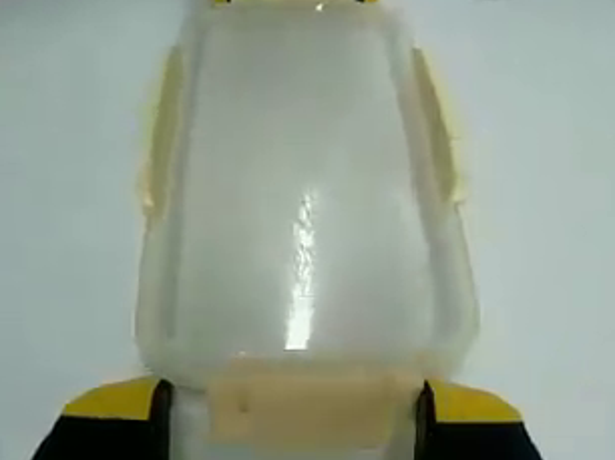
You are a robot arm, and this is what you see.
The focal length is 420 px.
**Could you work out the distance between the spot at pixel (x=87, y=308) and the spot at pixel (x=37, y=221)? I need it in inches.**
roughly 1.8 in

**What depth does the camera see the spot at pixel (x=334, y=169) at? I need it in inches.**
roughly 6.1 in

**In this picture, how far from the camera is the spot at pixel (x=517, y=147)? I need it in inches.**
roughly 6.9 in

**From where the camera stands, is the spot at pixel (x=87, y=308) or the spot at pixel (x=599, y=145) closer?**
the spot at pixel (x=87, y=308)

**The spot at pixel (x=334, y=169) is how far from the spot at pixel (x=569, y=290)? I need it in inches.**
roughly 4.3 in

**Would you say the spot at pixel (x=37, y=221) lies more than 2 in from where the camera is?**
yes

